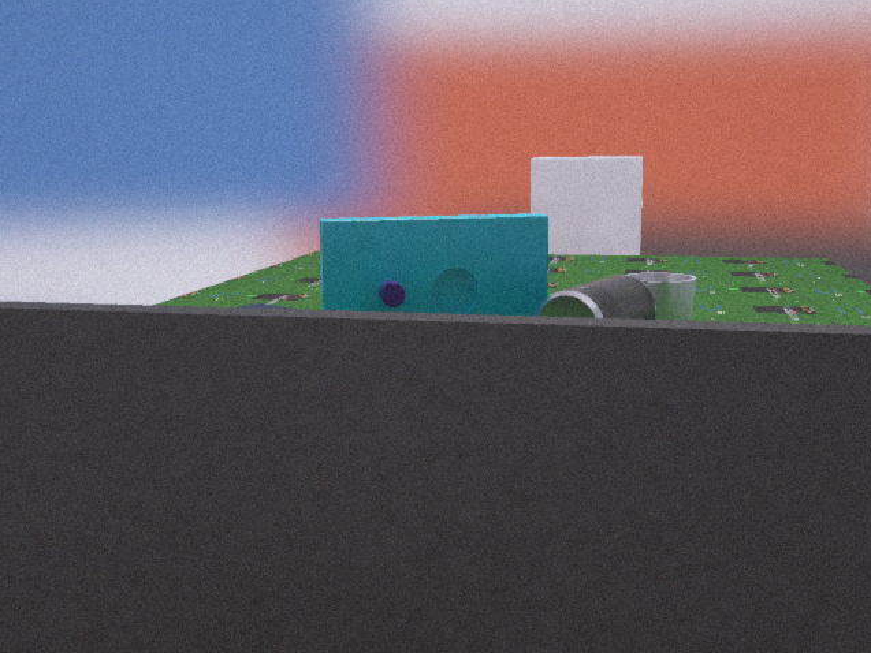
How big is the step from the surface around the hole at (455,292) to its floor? ~0.7 centimeters
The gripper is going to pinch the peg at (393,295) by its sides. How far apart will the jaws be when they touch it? ~2.3 centimeters
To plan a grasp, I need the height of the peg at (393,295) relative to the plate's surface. ~1.6 centimeters
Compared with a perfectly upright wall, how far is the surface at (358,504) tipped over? ~0 deg
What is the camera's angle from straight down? ~79 deg
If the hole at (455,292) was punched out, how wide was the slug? ~4.7 centimeters
